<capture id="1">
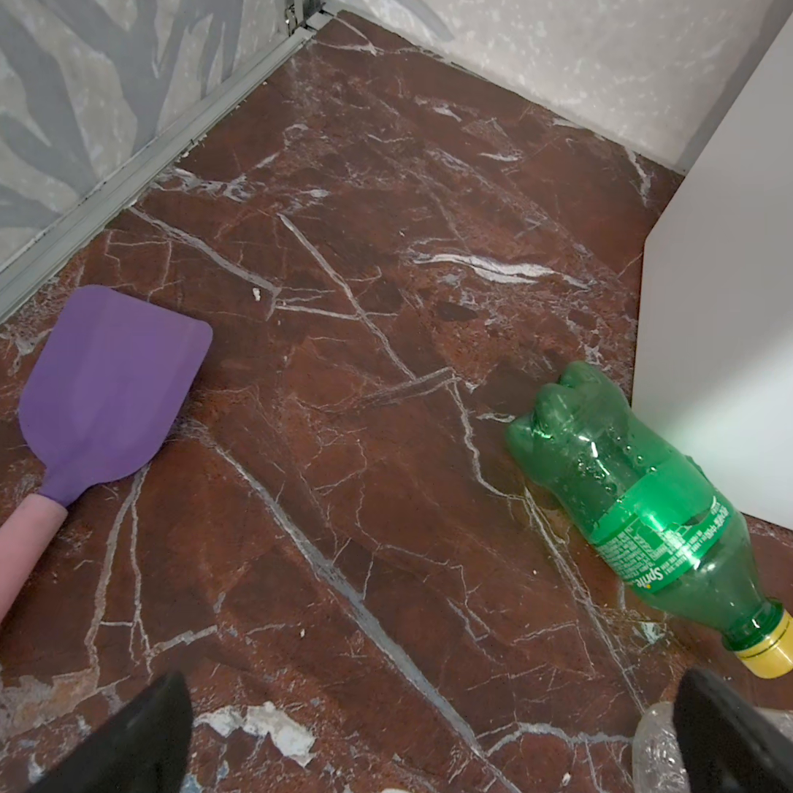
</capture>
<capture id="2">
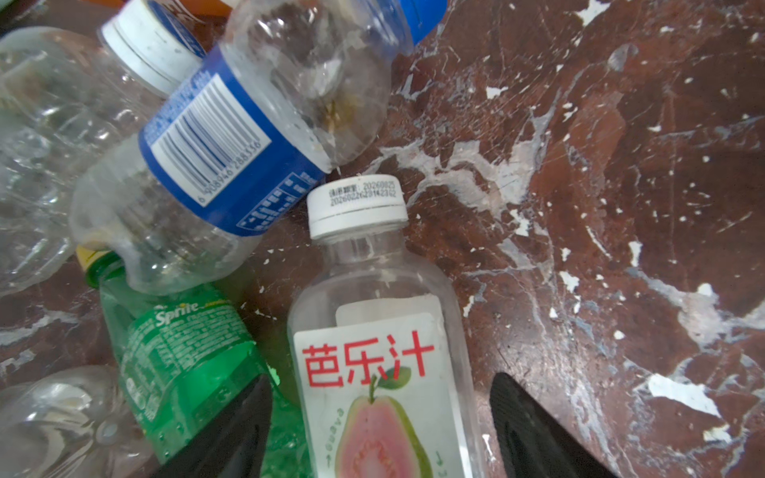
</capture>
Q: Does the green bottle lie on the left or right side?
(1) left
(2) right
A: 1
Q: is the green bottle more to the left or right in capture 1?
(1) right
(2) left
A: 1
